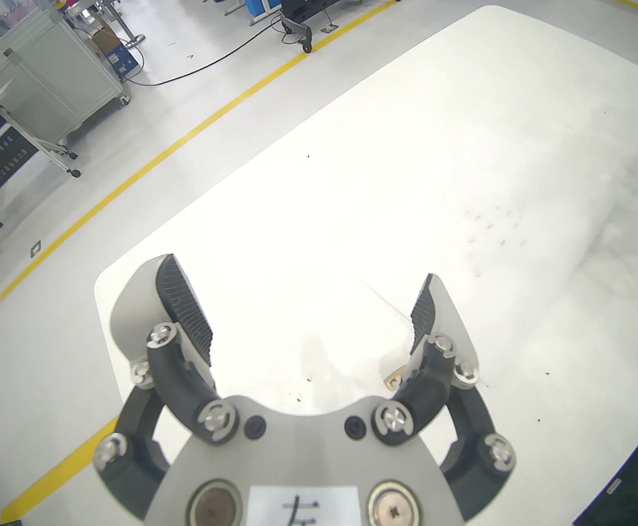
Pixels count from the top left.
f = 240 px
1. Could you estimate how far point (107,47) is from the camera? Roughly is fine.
2.4m
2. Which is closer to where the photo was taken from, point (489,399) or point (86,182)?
Point (489,399)
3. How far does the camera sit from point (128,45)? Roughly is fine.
3.1m
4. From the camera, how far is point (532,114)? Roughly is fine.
0.3m
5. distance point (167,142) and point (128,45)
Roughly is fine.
2.9m
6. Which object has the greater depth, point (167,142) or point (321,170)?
Point (167,142)
